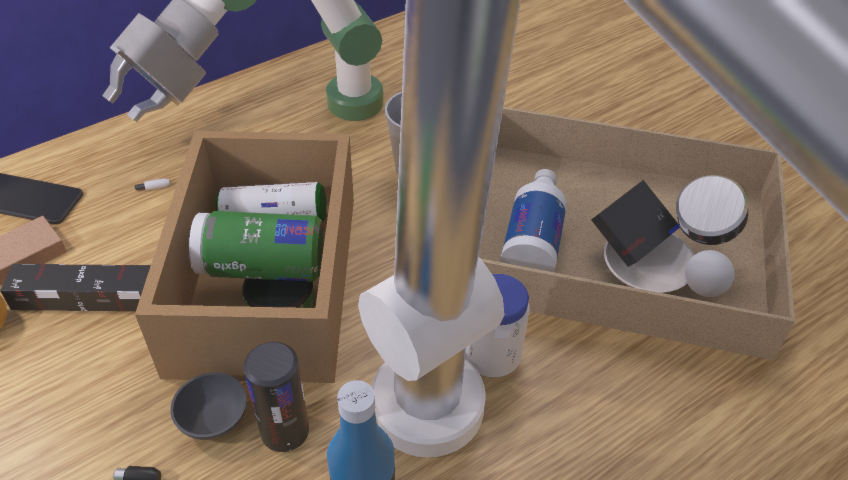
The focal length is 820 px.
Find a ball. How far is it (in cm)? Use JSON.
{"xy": [709, 273], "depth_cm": 97.1}
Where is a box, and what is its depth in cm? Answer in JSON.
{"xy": [635, 223], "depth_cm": 104.0}
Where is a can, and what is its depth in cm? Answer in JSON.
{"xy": [277, 395], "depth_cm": 79.7}
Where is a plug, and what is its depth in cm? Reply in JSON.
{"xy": [153, 184], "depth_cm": 114.7}
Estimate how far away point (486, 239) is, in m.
1.09
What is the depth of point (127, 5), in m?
1.40
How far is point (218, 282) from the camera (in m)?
1.04
